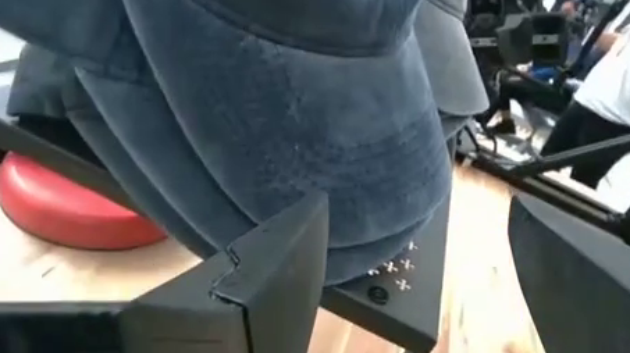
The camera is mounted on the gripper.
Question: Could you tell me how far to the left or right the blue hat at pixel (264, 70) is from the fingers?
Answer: 5 centimetres left

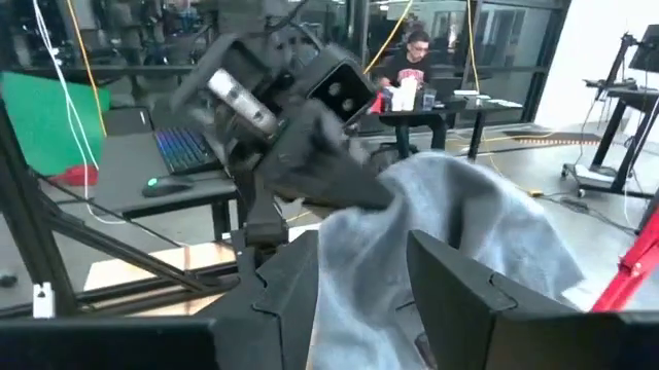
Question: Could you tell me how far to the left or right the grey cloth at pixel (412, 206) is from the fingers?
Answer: 3 centimetres right

